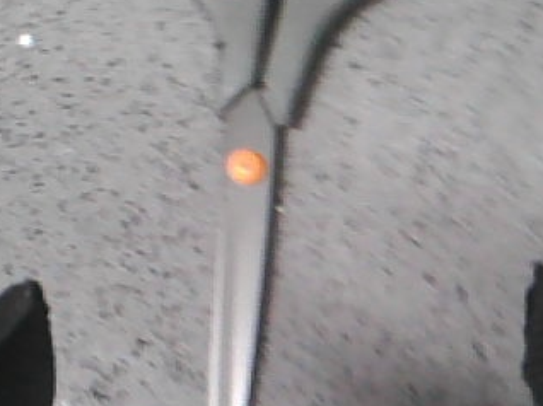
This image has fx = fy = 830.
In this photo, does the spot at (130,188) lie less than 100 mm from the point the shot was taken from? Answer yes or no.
no
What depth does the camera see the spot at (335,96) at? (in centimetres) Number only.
24.7
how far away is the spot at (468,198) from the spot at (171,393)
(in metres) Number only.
0.096
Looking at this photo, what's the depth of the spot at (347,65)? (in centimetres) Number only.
24.9
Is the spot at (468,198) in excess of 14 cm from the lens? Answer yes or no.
yes
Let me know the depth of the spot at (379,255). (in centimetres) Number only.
23.2
